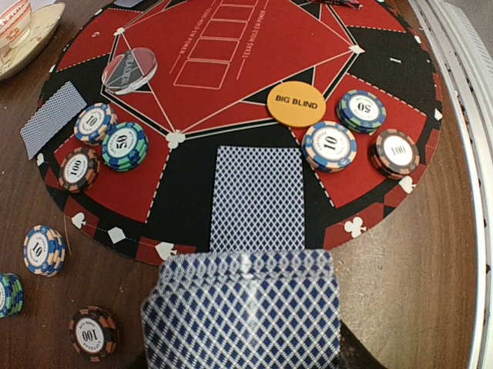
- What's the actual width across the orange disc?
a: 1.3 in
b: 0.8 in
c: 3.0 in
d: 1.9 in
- d: 1.9 in
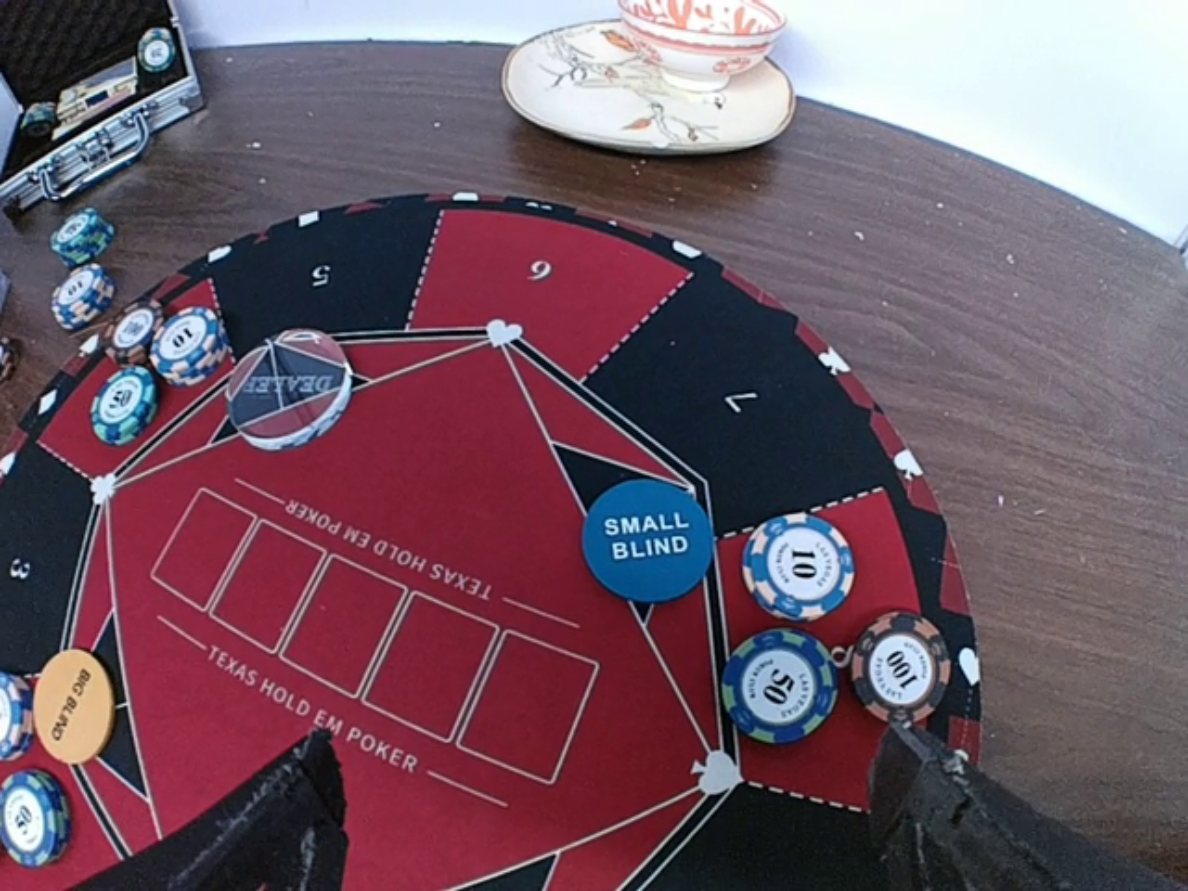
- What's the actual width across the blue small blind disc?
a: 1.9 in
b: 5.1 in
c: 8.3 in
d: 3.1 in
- a: 1.9 in
